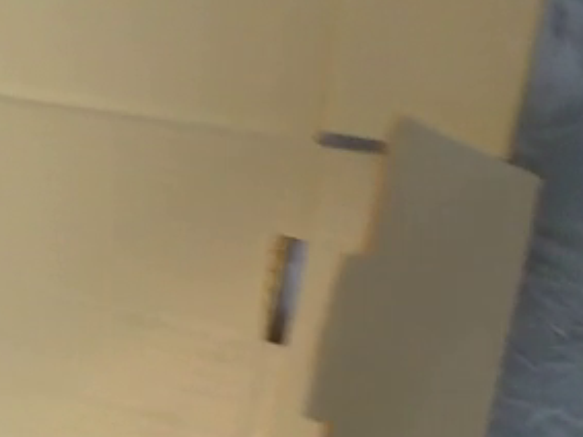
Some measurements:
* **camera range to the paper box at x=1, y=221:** 7 inches
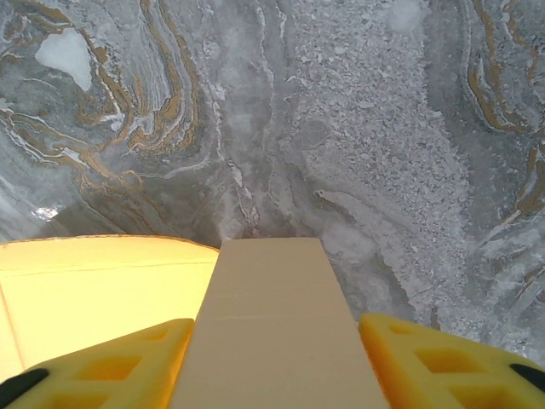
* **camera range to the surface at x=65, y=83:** 5 inches
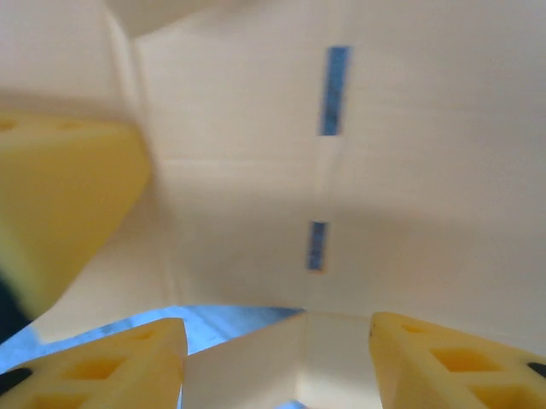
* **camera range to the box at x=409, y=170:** 3 inches
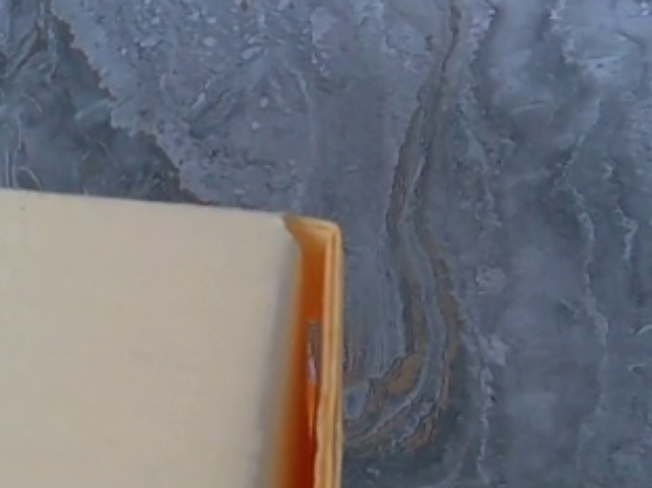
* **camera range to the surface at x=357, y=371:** 7 inches
